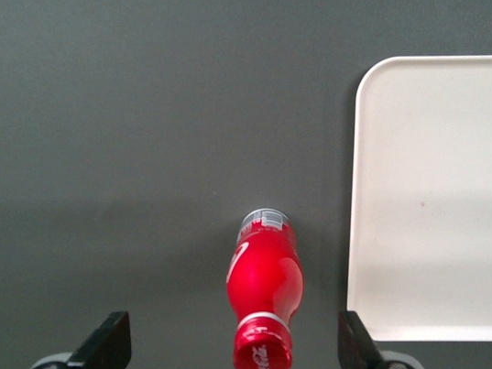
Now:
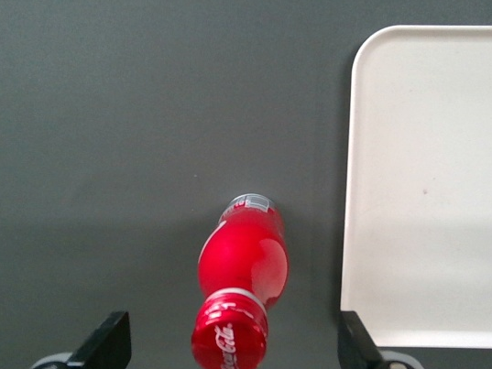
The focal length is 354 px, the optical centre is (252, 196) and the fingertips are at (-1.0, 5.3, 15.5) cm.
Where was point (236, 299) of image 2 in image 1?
[267, 323]
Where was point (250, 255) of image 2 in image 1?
[273, 277]
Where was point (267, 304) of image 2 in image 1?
[289, 321]
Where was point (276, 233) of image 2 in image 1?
[291, 250]
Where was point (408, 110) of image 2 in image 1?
[407, 132]
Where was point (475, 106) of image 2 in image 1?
[470, 127]
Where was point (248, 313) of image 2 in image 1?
[277, 335]
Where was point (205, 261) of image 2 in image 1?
[234, 283]
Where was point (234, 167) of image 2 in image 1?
[248, 183]
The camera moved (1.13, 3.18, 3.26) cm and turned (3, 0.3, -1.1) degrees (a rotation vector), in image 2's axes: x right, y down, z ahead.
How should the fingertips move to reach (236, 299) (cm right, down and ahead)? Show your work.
Same point in image 1: (267, 323)
Lens distortion: small
With the camera's turn undone = (267, 323) rotated by (-3, -0.3, 1.1) degrees = (263, 345)
Disparity in y = 345 - 299 = 46 px
Pixels from centre = 345 - 196 = 149 px
Depth = (focal length * move down - pixels from centre * move ahead) / disparity = (354 * 3.18 - 149 * 3.26) / 46 = (1125.72 - 485.74) / 46 = 639.98 / 46 = 13.9 cm
Right of the camera = (x - centre x) * depth / focal length = (236 - 252) * 13.9 / 354 = -0.6 cm
Down from the camera = (y - centre y) * depth / focal length = (299 - 196) * 13.9 / 354 = 4.0 cm
Offset = (right, down, depth) - fingertips = (-0.6, 4.0, 13.9) - (-1.0, 5.3, 15.5) = (0.4, -1.3, -1.6) cm
If I closed now, would that point be between the fingertips? maybe
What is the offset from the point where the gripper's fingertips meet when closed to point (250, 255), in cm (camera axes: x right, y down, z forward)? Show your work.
Same point in image 1: (273, 277)
Lens distortion: small
With the camera's turn undone = (273, 277) rotated by (-3, -0.3, 1.1) degrees = (270, 297)
Disparity in y = 297 - 255 = 42 px
Pixels from centre = 297 - 196 = 101 px
Depth = (focal length * move down - pixels from centre * move ahead) / disparity = (354 * 3.18 - 101 * 3.26) / 42 = (1125.72 - 329.26) / 42 = 796.46 / 42 = 19.0 cm
Right of the camera = (x - centre x) * depth / focal length = (250 - 252) * 19.0 / 354 = -0.1 cm
Down from the camera = (y - centre y) * depth / focal length = (255 - 196) * 19.0 / 354 = 3.2 cm
Offset = (right, down, depth) - fingertips = (-0.1, 3.2, 19.0) - (-1.0, 5.3, 15.5) = (0.9, -2.1, 3.5) cm
If I closed now, would that point be between the fingertips? no
